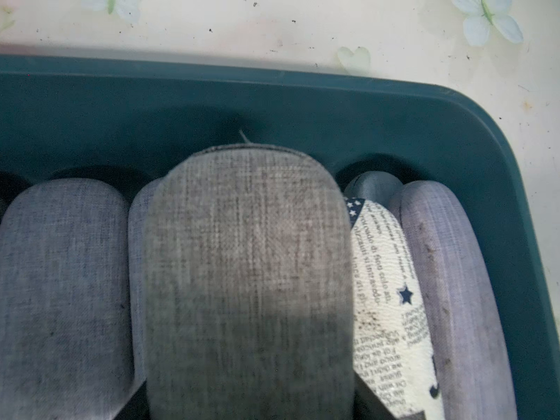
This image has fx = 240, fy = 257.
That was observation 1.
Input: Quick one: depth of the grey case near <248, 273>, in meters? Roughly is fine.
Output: around 0.06 m
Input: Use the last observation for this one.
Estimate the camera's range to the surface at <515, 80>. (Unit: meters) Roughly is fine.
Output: around 0.28 m
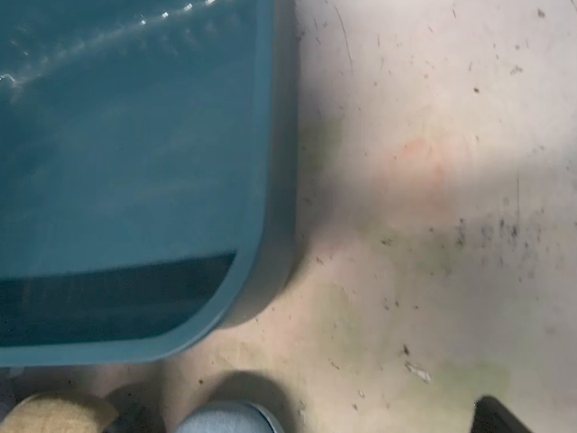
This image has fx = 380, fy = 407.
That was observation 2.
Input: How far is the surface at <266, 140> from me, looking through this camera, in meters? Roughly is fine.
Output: around 0.15 m
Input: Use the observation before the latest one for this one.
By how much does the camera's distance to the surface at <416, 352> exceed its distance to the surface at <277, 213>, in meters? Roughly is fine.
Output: around 0.04 m
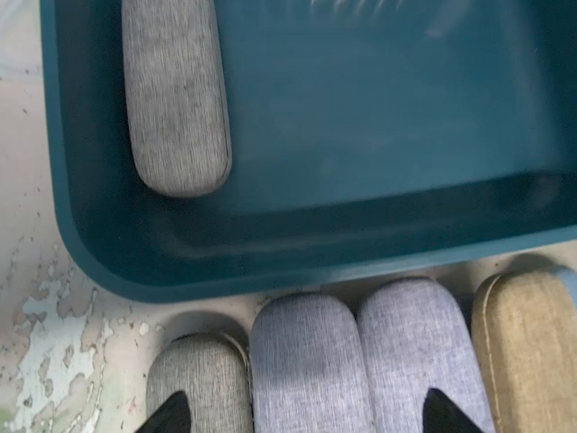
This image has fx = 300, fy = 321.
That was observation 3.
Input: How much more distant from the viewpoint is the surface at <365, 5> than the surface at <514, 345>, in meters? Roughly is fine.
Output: around 0.09 m
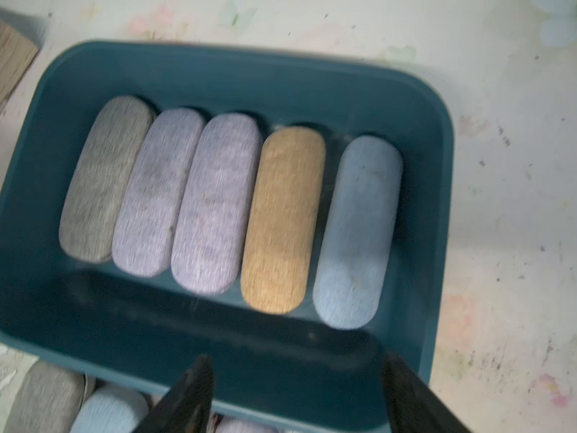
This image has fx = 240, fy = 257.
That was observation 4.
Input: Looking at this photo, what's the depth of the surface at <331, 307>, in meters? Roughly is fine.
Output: around 0.20 m
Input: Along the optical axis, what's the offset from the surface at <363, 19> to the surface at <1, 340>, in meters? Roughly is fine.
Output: around -0.10 m
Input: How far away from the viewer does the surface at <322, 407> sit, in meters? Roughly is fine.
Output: around 0.17 m
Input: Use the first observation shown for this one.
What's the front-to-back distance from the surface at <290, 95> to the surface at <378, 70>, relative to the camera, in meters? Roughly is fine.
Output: around 0.12 m
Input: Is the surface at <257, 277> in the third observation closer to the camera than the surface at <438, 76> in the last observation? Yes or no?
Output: yes
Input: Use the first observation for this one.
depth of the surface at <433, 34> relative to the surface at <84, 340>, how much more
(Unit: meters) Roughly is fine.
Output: around 0.16 m
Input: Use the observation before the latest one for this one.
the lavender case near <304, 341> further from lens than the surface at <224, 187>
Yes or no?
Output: no
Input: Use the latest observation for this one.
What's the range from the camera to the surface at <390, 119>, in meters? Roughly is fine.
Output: around 0.22 m
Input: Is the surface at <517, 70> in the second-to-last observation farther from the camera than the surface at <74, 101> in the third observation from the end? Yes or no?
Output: no
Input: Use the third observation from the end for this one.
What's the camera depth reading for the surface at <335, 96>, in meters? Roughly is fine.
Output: around 0.23 m
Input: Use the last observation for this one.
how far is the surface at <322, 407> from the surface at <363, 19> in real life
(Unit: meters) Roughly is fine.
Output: around 0.36 m
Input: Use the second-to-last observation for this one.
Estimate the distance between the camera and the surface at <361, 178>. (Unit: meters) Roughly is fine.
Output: around 0.22 m
